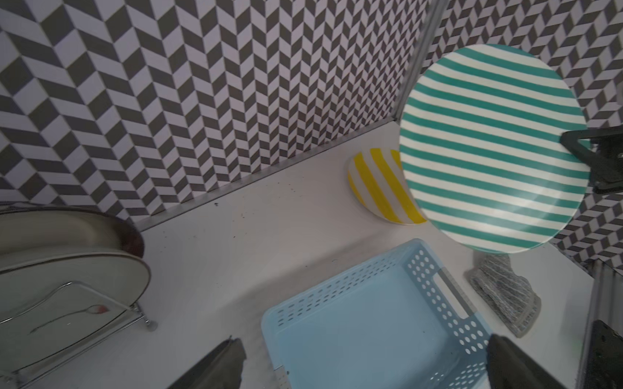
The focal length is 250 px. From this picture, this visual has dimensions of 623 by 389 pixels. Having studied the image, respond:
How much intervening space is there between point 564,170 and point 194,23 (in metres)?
0.509

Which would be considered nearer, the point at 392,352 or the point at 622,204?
the point at 392,352

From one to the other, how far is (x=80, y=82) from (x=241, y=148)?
0.808 feet

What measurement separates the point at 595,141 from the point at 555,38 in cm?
36.8

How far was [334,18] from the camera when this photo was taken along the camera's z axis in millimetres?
483

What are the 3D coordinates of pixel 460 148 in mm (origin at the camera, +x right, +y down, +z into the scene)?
(190, -54, 291)

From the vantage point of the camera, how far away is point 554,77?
11.26 inches

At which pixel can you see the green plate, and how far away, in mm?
(492,147), 286 mm

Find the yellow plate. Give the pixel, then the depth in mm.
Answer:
(377, 184), 625 mm

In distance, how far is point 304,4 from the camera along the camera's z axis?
430 millimetres

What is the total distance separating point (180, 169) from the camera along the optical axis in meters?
0.477

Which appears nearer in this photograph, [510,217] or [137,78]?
[510,217]

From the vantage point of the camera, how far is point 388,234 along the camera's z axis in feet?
1.745

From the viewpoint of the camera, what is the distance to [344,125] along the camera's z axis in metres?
0.720

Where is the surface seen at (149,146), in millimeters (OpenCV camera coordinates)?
(-245, -68, 419)

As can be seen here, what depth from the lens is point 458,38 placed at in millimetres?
632

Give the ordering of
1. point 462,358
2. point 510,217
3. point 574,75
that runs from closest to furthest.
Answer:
point 510,217, point 462,358, point 574,75

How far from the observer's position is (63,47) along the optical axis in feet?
0.991

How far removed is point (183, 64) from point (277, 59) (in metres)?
0.159
